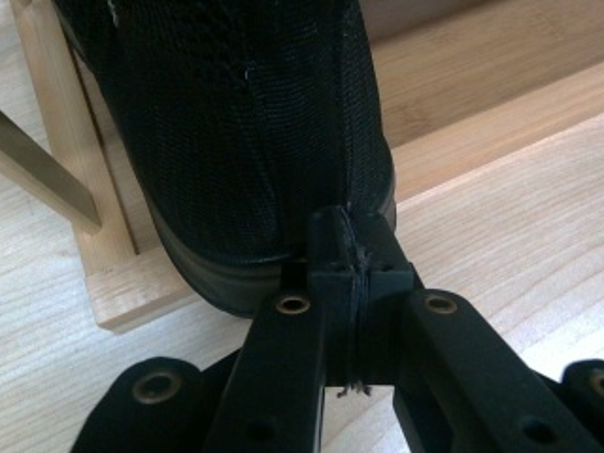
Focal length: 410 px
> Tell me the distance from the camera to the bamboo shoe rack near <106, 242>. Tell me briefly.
About 161mm.
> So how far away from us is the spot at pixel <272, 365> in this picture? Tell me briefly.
Estimated at 60mm.
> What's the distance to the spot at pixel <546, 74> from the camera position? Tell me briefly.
The spot at pixel <546, 74> sits about 196mm away.
